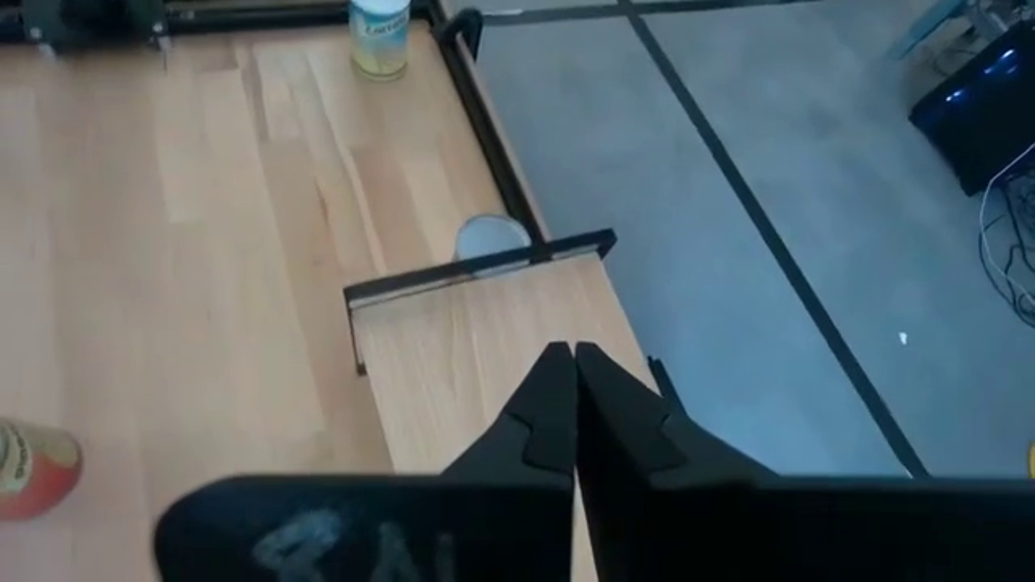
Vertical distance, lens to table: 0.497 metres
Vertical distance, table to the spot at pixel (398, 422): 0.146 metres
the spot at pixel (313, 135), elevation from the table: 0.000 metres
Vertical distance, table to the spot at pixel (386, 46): 0.046 metres
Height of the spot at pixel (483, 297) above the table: 0.147 metres
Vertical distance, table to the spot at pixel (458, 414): 0.146 metres
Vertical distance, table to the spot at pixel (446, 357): 0.146 metres
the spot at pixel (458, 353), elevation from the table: 0.146 metres
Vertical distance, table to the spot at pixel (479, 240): 0.094 metres
